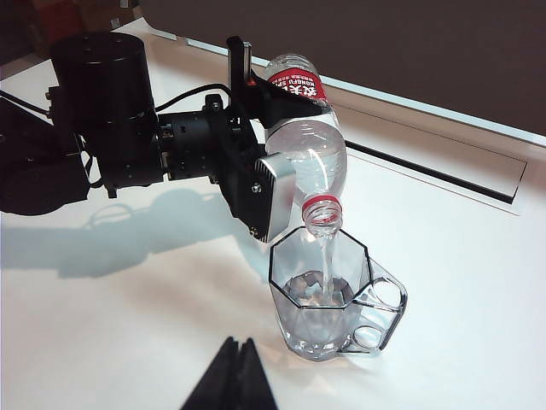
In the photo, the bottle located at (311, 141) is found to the right of the gripper.
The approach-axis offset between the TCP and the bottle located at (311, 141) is two hundred twenty-nine millimetres.
